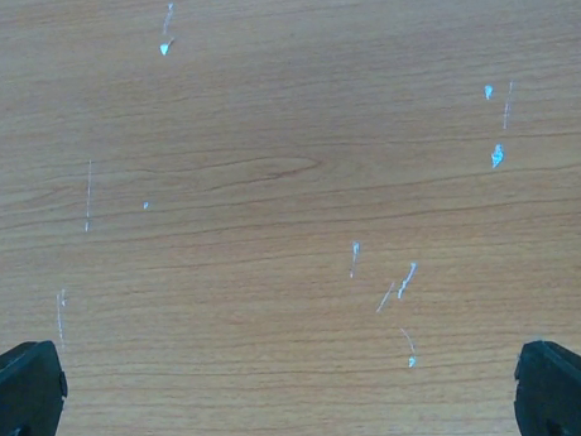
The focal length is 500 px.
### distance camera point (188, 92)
Approx. 12.3 in

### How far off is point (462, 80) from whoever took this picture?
Approx. 11.2 in

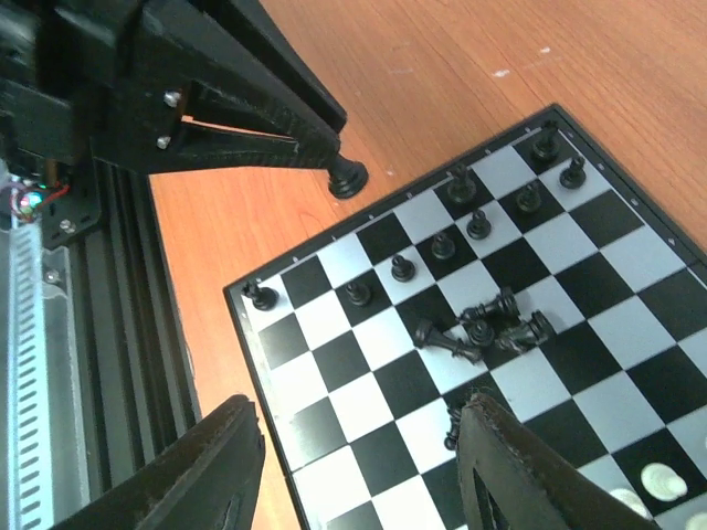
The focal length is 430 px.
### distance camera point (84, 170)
Approx. 17.3 in

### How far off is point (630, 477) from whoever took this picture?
Approx. 8.5 in

